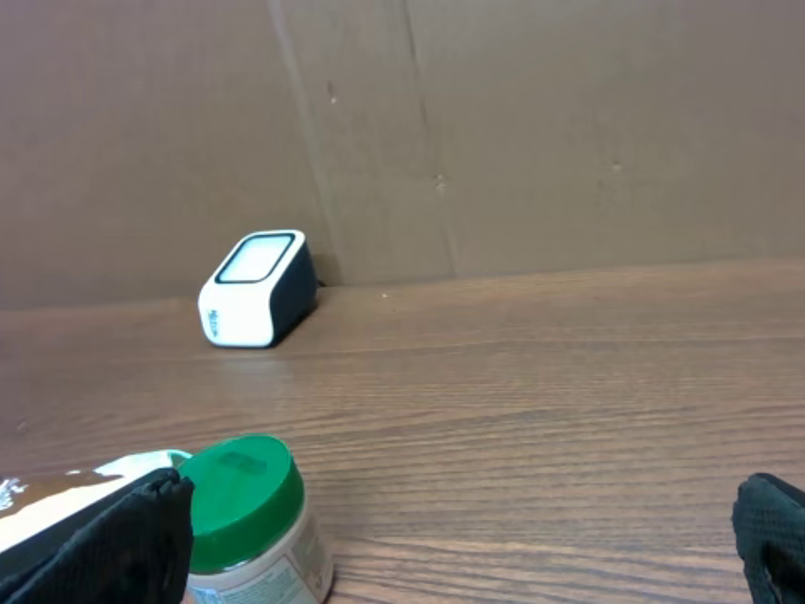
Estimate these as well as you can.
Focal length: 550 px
Q1. Break down the path from the hand to the jar at (259, 554) into its three gripper-frame parts. Roughly is fine.
A1. 4 in to the left, 5 in down, 4 in forward

